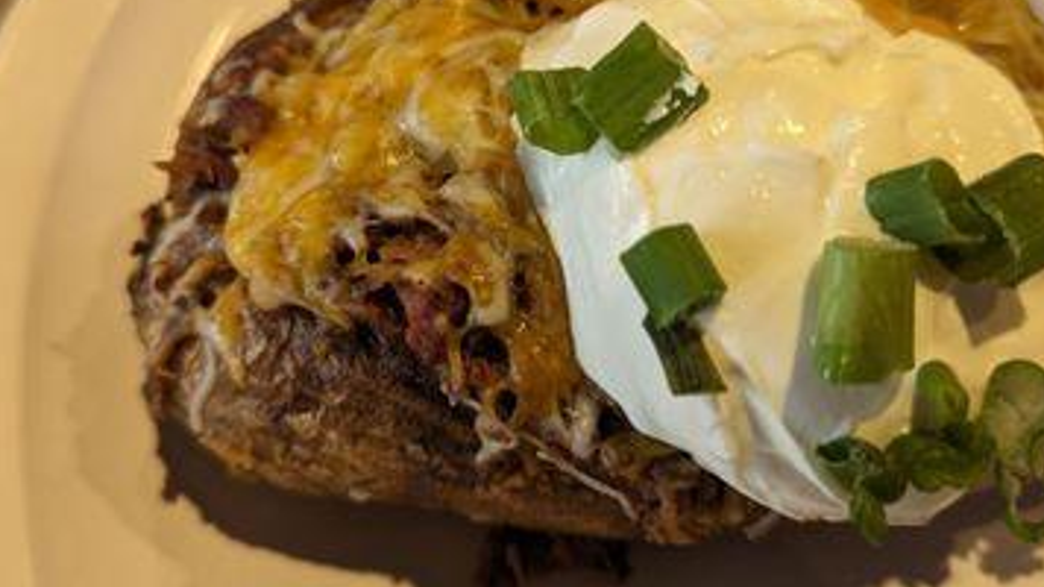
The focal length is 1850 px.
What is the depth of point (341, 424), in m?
0.270
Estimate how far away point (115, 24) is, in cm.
33.3
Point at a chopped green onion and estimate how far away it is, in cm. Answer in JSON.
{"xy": [1030, 441], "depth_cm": 23.9}
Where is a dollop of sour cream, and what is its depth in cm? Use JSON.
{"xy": [784, 215], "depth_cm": 24.1}
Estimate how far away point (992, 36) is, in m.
0.292
